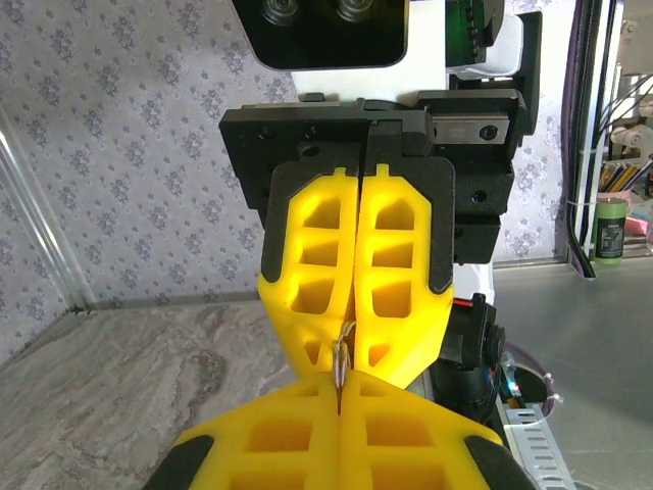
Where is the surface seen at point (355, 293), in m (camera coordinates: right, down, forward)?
(0.006, 0.012, 0.105)

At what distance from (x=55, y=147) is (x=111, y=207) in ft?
0.48

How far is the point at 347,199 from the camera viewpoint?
0.11 metres

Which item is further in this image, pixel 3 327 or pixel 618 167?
pixel 3 327

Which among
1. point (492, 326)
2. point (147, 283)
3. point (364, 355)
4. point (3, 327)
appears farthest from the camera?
point (147, 283)

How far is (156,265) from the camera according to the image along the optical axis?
0.85 m

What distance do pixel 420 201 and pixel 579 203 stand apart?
0.67m

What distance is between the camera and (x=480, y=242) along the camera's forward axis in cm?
15.7

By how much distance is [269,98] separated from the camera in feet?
2.22

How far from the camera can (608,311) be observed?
1.929ft

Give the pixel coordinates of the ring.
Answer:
(342, 356)

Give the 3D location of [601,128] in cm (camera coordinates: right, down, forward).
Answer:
(40.9, -17.8, 60.0)

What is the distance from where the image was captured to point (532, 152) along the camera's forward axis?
664 millimetres

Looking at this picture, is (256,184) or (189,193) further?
(189,193)

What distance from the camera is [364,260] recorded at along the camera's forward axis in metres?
0.11

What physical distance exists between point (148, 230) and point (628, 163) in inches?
34.95

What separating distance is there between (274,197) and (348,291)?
36mm

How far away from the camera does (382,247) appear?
109 millimetres
